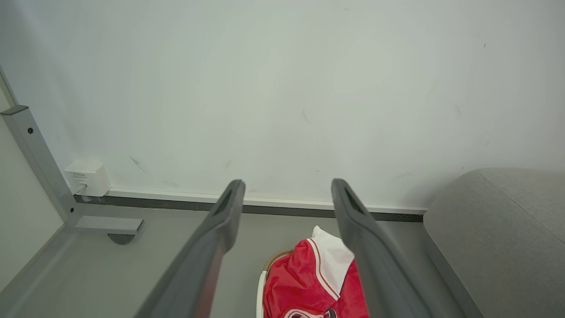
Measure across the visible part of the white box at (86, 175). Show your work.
Real size ≈ 11.3 cm
Opposite edges: (80, 160), (94, 196)
Size in pixels = √((94 - 80)² + (196 - 160)²) = 39 px
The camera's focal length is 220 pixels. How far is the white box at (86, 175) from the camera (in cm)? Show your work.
Depth = focal length · real size / size in pixels = 220 · 11.3 / 39 = 63.7 cm
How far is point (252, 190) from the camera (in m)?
0.711
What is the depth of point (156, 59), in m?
0.487
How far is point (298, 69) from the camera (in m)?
0.514
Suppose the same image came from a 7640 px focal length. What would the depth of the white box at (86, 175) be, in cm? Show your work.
Depth = focal length · real size / size in pixels = 7640 · 11.3 / 39 = 2213.6 cm
